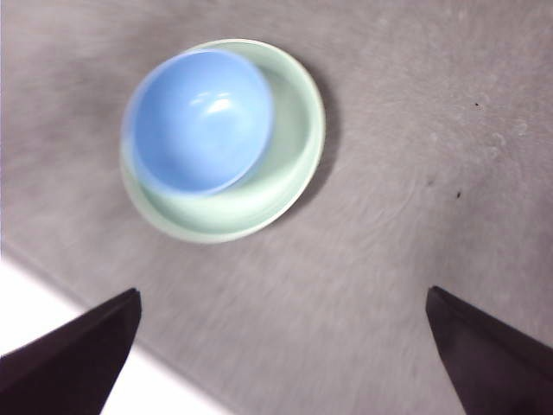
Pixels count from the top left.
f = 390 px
Operator question: how far should I jog the arm left/right and up/down to center on the bowl at <199, 118>?
8.3 cm to the left and 1.4 cm up.
If the end effector travels 10 cm straight along where it's pointed, does it stop short of the bowl at <199, 118>? Return a boolean.
True
